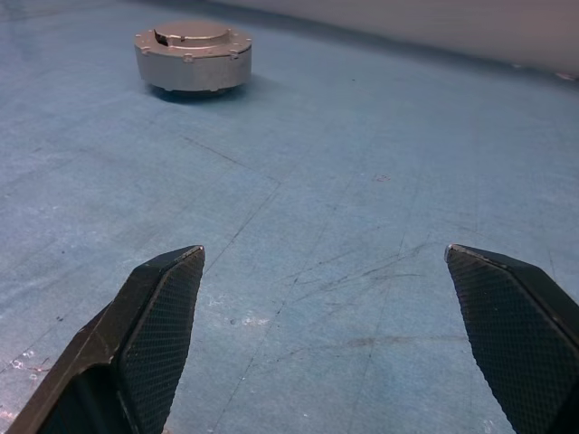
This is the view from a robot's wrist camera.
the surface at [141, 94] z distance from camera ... 29.5 cm
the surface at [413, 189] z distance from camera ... 22.2 cm
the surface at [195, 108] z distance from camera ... 28.2 cm
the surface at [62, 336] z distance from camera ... 13.1 cm
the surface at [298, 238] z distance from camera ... 18.1 cm
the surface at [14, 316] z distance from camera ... 13.5 cm
